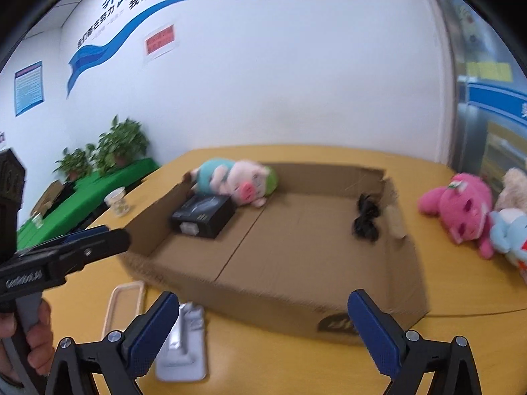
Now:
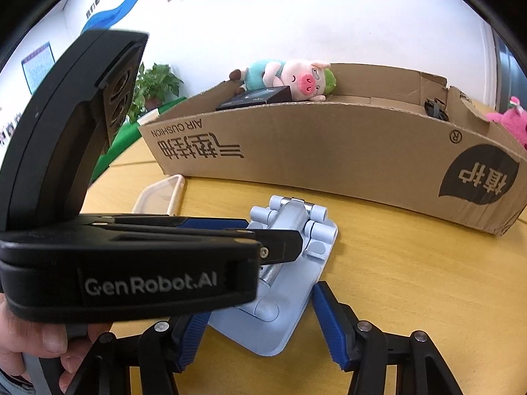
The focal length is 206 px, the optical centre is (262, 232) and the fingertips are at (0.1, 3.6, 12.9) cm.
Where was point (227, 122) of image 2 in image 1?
[170, 269]
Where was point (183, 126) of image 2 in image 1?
[141, 260]
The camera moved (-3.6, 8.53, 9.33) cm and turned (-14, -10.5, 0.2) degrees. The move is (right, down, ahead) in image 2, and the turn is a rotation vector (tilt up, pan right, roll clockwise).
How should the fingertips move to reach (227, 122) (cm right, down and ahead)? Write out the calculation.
Match in image 1: (170, 269)
Lens distortion: too large to triangulate
Estimated depth: about 15.5 cm
Right of the camera: about -2.9 cm
Down from the camera: about -9.3 cm
Offset = (right, down, depth) - fingertips = (-2.9, -9.3, 15.5) - (0.1, 3.6, 12.9) = (-3.0, -12.9, 2.6) cm
Between the fingers? no
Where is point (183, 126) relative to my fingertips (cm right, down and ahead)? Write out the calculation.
Match in image 1: (141, 260)
Lens distortion: too large to triangulate
Estimated depth: about 17.9 cm
Right of the camera: about -8.0 cm
Down from the camera: about -10.8 cm
Offset = (right, down, depth) - fingertips = (-8.0, -10.8, 17.9) - (0.1, 3.6, 12.9) = (-8.1, -14.4, 5.0) cm
Between the fingers? no
